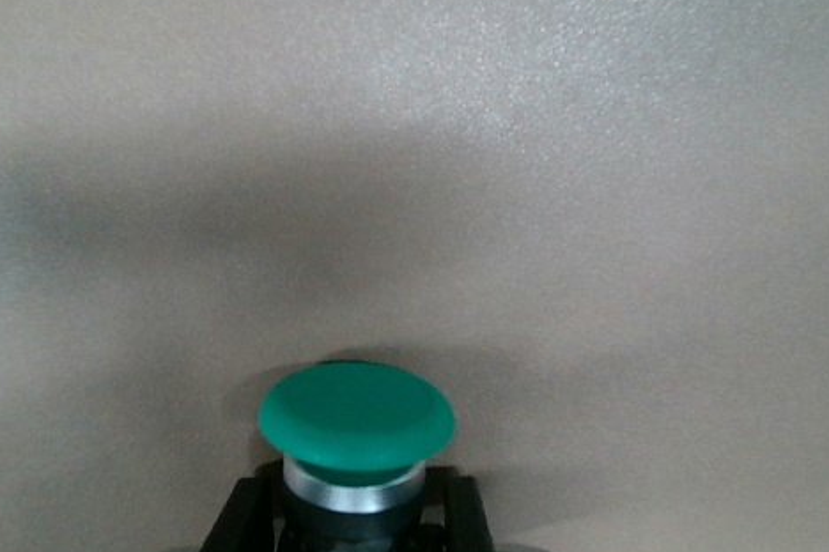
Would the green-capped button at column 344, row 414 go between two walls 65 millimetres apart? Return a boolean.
true

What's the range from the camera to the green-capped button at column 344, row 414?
131 millimetres

